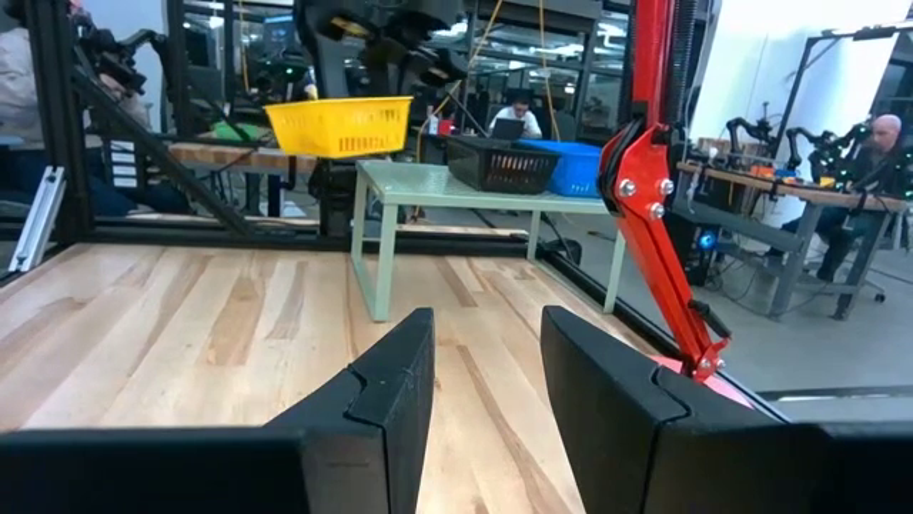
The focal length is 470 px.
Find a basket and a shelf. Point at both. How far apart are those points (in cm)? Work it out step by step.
Basket: at (340, 126), depth ≈ 48.4 cm
Shelf: at (485, 199), depth ≈ 51.7 cm
Gap in the image plane ≈ 16.9 cm
Depth gap = 51.7 - 48.4 = 3.3 cm
Distance = √(gap in the image plane² + depth gap²) = √(16.9² + 3.3²) = 17.2 cm
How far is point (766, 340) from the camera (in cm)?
263.8
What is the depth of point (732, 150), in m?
3.460
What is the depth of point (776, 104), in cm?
357.6
